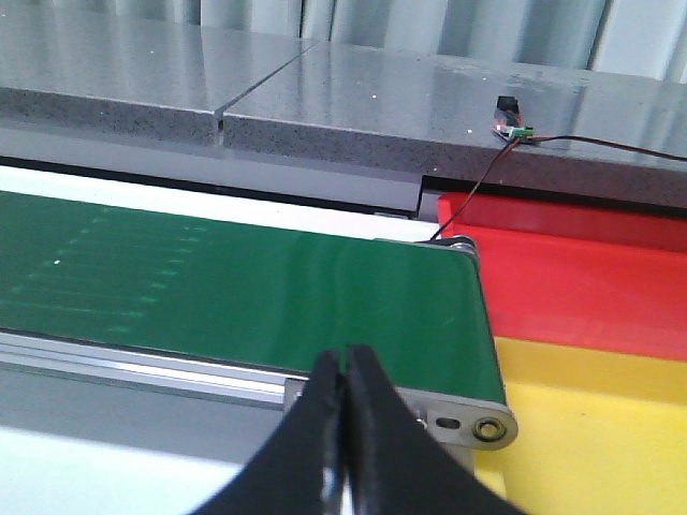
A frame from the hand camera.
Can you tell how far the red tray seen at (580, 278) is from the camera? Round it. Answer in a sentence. The range from the camera to the red tray seen at (580, 278) is 50 centimeters.
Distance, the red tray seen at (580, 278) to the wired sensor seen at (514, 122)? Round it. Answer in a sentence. Going straight from the red tray seen at (580, 278) to the wired sensor seen at (514, 122) covers 18 centimeters.
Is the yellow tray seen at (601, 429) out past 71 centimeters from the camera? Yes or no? no
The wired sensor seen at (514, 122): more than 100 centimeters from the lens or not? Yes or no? no
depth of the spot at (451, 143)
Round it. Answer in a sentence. Relative to the camera, the spot at (451, 143) sits at a depth of 54 centimeters.
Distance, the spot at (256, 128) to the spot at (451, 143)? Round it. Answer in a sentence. From the spot at (256, 128) to the spot at (451, 143) it is 20 centimeters.
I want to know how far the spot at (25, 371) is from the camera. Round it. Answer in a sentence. In camera coordinates, the spot at (25, 371) has a depth of 28 centimeters.
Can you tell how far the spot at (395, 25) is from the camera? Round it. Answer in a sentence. The estimated depth of the spot at (395, 25) from the camera is 112 centimeters.
